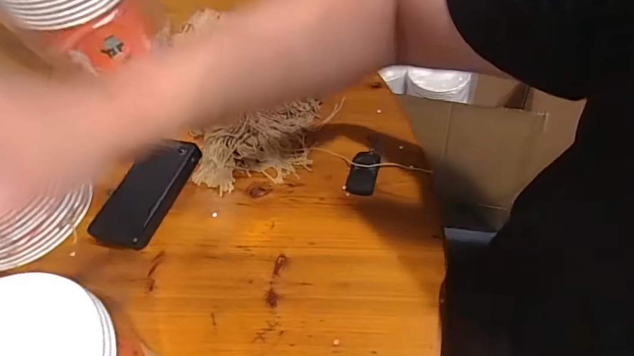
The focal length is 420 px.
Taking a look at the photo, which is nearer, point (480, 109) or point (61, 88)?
point (61, 88)

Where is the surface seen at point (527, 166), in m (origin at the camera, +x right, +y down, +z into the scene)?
(0.379, -0.020, 0.712)

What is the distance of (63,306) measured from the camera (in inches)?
13.63

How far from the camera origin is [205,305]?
1.579 feet

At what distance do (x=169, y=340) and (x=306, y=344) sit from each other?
146 mm

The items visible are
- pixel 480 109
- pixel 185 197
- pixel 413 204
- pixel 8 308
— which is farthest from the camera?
pixel 480 109

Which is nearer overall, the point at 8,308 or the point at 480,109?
the point at 8,308

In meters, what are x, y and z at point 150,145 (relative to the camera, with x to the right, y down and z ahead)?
(-0.114, -0.023, 0.303)

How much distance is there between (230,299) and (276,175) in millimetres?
170

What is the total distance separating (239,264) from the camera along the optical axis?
0.50 m

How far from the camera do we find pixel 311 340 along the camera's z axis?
0.44 metres

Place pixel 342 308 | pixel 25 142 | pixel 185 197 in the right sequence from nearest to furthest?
pixel 25 142, pixel 342 308, pixel 185 197

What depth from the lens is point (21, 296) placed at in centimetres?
34.9

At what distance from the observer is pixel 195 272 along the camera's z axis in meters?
0.51

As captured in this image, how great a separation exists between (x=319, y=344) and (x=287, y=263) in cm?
10.0

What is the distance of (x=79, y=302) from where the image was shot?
0.35m

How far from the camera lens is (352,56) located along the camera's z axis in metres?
0.37

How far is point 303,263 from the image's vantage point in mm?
489

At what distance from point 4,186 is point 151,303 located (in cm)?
26.2

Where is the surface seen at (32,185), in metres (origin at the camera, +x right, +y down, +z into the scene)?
(-0.171, 0.004, 0.275)

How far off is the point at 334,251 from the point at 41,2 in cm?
49.5

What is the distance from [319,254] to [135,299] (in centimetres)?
21.1

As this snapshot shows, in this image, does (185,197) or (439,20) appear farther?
(185,197)
